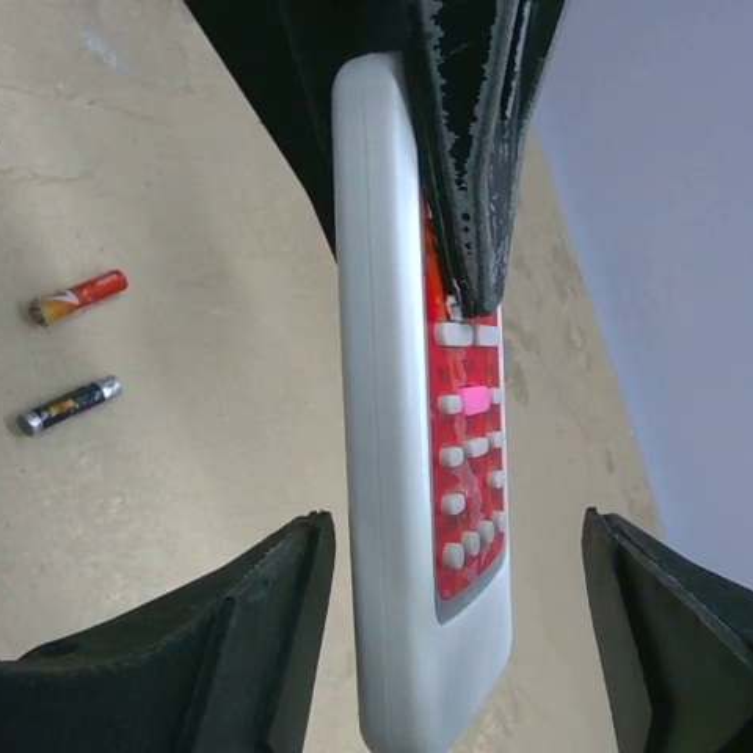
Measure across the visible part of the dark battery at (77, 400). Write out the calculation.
Physical size ~ 4.3 cm
Edges: (21, 427), (120, 381)
Size in pixels = sqrt((120 - 21)**2 + (427 - 381)**2) = 109 px
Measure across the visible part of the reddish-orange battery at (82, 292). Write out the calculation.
Physical size ~ 4.3 cm
Edges: (31, 317), (124, 274)
Size in pixels = sqrt((124 - 31)**2 + (317 - 274)**2) = 102 px
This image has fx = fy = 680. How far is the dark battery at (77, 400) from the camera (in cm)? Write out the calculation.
Distance from the camera = focal length * physical size / size in pixels = 680 * 4.3 / 109 = 26.8 cm
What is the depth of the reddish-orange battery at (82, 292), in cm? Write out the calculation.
Distance from the camera = focal length * physical size / size in pixels = 680 * 4.3 / 102 = 28.7 cm
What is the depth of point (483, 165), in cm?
12.0
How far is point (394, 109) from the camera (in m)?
0.118
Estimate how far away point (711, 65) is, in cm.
62.7
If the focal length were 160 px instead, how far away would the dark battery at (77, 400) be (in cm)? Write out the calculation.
Distance from the camera = focal length * physical size / size in pixels = 160 * 4.3 / 109 = 6.3 cm
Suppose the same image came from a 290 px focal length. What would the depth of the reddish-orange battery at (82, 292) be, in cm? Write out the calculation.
Distance from the camera = focal length * physical size / size in pixels = 290 * 4.3 / 102 = 12.2 cm
